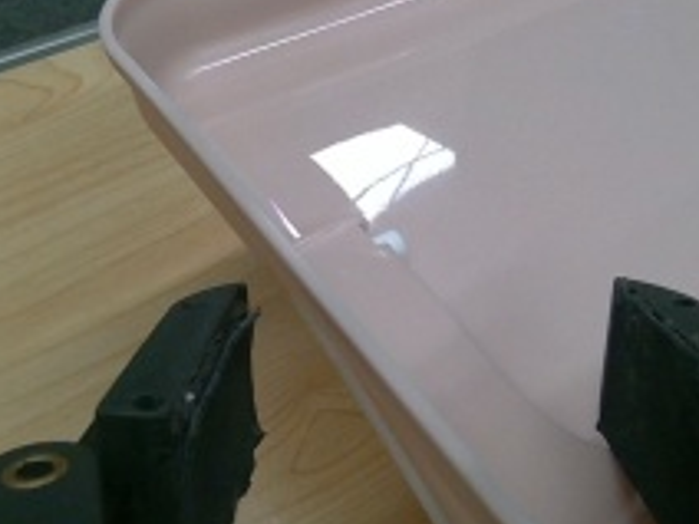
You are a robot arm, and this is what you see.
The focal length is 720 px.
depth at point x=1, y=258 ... 22.5 cm
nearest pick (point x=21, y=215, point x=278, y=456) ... point x=278, y=456
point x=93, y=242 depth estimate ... 23.2 cm
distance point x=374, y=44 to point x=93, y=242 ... 11.4 cm
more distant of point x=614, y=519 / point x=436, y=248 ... point x=436, y=248
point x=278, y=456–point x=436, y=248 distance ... 9.4 cm
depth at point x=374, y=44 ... 17.6 cm
